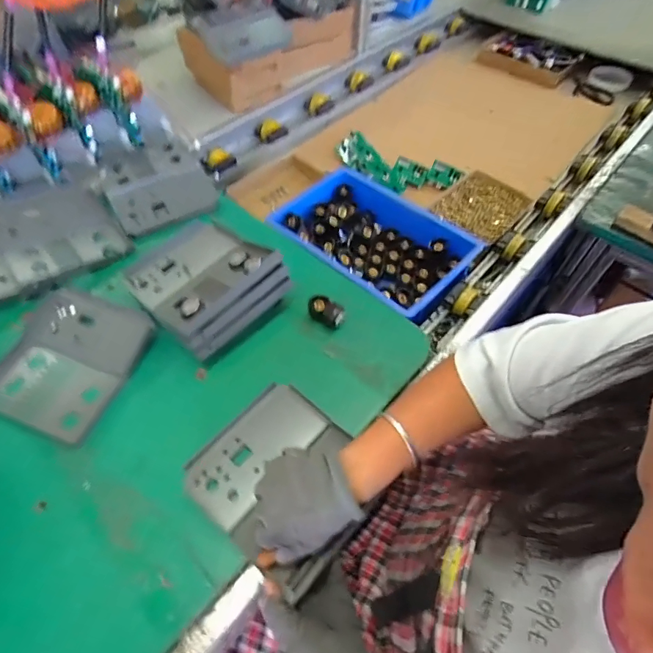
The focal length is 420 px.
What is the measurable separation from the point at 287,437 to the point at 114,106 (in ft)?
2.057

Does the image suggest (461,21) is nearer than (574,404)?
No

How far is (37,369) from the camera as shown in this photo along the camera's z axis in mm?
524

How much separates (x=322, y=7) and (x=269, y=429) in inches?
38.72

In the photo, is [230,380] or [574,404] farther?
[230,380]

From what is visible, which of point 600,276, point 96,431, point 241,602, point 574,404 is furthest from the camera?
point 600,276

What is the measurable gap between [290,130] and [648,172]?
0.745m

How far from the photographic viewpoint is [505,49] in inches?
46.08

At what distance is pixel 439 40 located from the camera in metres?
1.219

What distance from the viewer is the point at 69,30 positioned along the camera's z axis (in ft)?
3.114

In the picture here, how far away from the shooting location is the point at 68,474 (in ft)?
1.487

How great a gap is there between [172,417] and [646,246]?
749mm

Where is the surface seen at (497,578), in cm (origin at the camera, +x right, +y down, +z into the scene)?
(11.5, 16.9, 28.1)

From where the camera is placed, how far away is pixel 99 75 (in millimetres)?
669

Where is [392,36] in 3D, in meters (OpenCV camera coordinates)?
(0.180, -0.786, 1.137)

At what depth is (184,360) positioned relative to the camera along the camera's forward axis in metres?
0.526

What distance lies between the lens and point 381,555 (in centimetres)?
52.1

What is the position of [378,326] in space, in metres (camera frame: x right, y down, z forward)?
(0.070, 0.000, 0.561)

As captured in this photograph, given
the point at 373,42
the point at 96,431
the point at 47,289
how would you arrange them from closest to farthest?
the point at 96,431
the point at 47,289
the point at 373,42

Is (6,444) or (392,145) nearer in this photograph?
(6,444)

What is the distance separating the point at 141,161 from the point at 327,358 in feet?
1.624

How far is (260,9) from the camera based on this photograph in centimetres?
83.5

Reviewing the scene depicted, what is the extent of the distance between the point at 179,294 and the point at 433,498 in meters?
0.398
